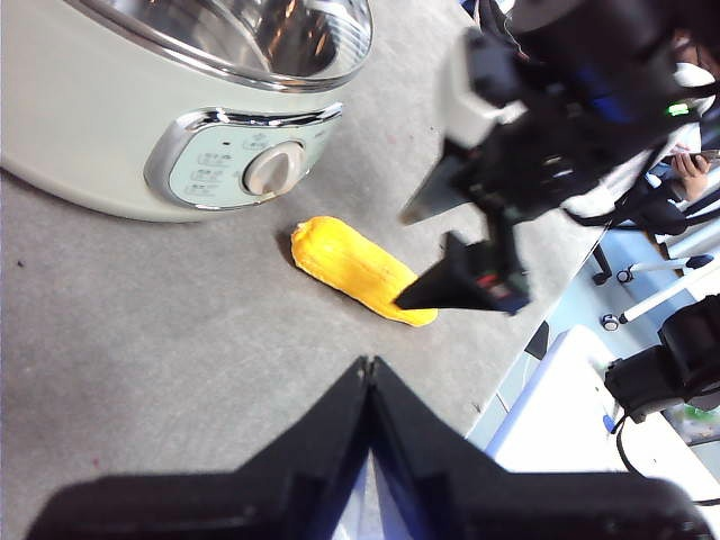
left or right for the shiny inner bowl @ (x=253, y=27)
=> left
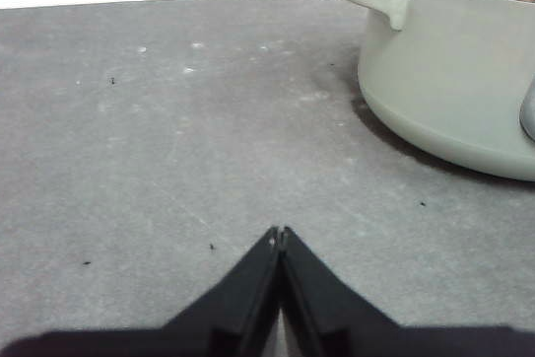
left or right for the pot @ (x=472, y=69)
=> right
